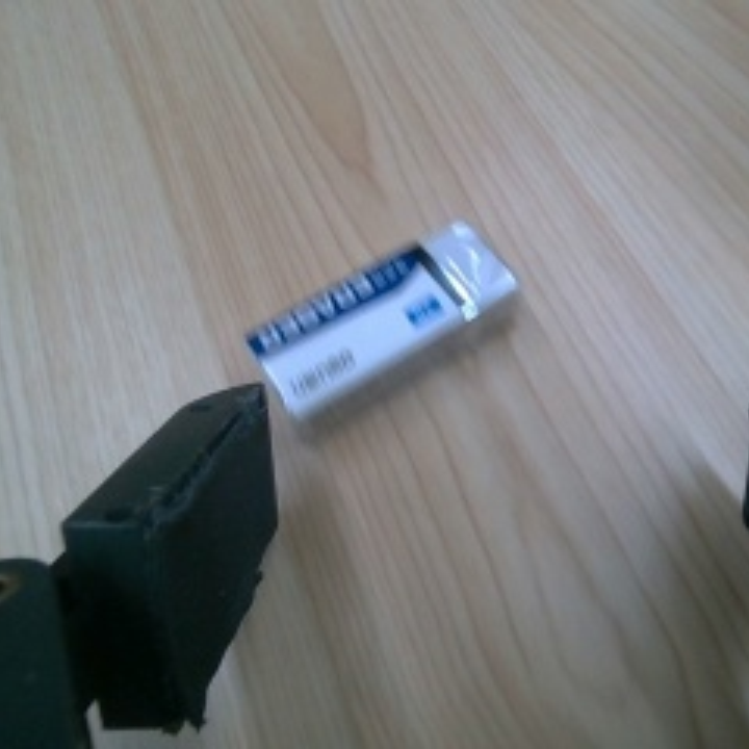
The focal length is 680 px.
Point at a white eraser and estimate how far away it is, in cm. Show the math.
Pixel: (376, 319)
Endpoints: (359, 272), (407, 356)
Size in pixels = sqrt((407 - 359)**2 + (356 - 272)**2) = 97 px
Physical size ~ 1.7 cm
Distance from the camera = focal length * physical size / size in pixels = 680 * 1.7 / 97 = 11.9 cm
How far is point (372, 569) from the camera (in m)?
0.099
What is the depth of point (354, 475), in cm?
10.6
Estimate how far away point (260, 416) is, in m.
0.083
